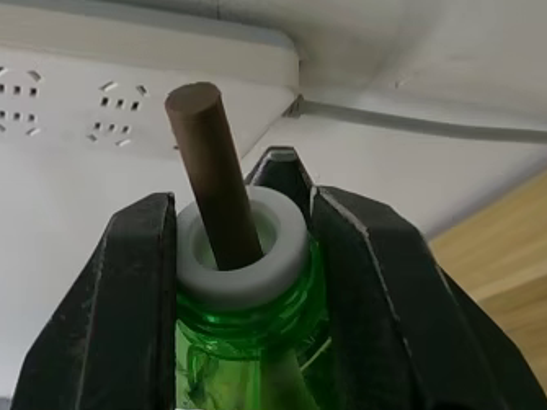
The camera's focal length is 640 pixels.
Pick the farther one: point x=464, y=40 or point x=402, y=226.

point x=464, y=40

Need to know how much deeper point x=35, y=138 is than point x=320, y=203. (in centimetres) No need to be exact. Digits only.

19

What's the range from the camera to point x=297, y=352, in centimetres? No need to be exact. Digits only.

9

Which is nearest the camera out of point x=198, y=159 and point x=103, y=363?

point x=103, y=363

